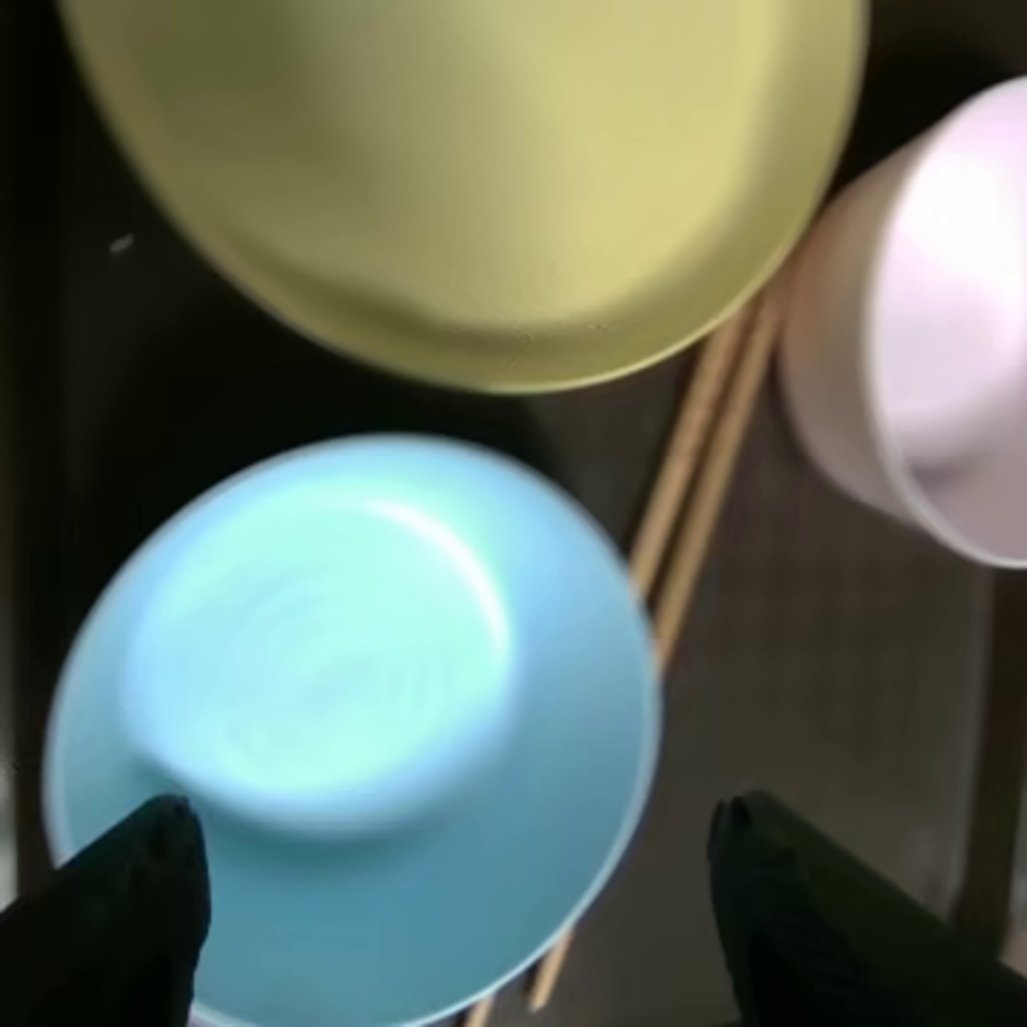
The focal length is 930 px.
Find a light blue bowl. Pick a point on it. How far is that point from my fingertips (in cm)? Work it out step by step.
Where the fingertips would meet: pixel (443, 842), depth ≈ 9.5 cm
Light blue bowl: pixel (360, 668), depth ≈ 22.3 cm
Ahead = object depth - fingertip depth = 22.3 - 9.5 = 12.8 cm
Right of the fingertips ≈ -2.1 cm
Down from the fingertips ≈ 0.3 cm
Total distance = √(ahead² + right² + down²) = √(12.8² + (-2.1)² + 0.3²) = 13.0 cm
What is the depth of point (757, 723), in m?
0.267
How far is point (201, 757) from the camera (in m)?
0.212
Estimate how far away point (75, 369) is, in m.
0.194
